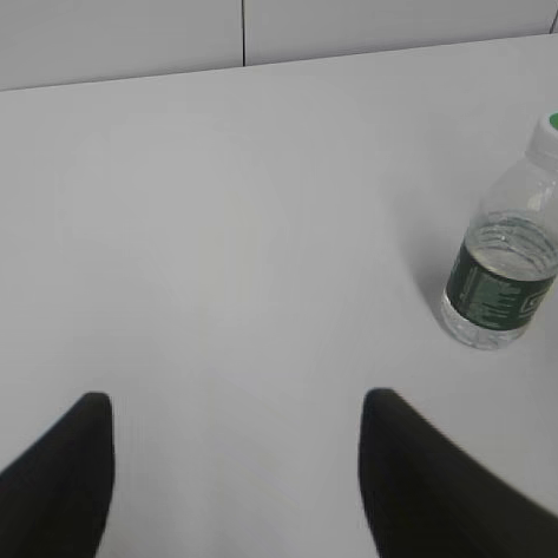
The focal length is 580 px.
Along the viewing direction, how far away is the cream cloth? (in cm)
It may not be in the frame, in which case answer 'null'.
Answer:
null
